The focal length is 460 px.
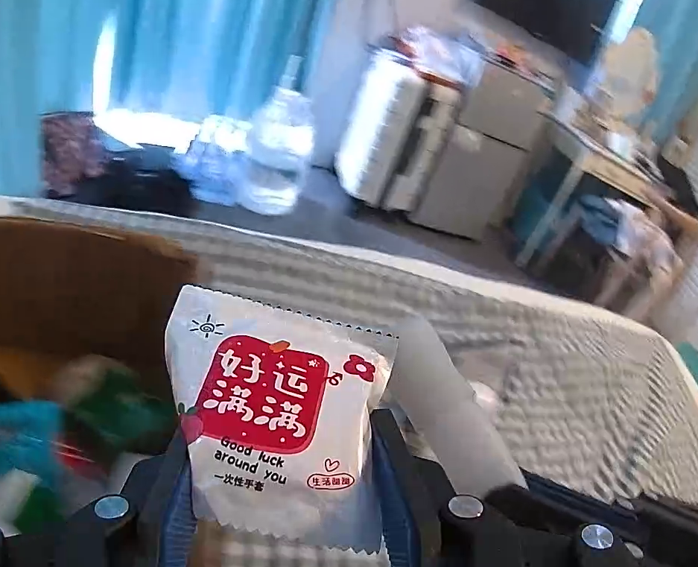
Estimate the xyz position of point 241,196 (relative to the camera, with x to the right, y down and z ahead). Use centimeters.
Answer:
(-39.6, -32.8, 165.4)

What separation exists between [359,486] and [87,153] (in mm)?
1700

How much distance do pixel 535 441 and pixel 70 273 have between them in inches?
19.54

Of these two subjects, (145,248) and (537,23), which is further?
(537,23)

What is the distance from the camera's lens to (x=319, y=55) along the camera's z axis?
74.16 inches

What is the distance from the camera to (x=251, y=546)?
0.31 m

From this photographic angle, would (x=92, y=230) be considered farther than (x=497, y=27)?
No

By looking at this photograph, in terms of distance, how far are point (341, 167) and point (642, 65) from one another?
1795 mm

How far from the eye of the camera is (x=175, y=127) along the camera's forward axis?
6.421 feet

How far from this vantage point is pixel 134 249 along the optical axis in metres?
0.29

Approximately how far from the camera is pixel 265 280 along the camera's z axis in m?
0.49

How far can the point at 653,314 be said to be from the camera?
2073 millimetres

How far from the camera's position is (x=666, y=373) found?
66.3 centimetres

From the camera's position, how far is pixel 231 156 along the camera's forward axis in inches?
62.76

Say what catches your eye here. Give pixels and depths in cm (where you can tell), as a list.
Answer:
- water jug (279, 153)
- red label (275, 406): 9.8 cm

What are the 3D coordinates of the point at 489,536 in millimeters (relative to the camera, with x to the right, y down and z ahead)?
(25, 42, 66)

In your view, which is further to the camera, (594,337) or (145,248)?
(594,337)

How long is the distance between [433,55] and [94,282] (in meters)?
1.69
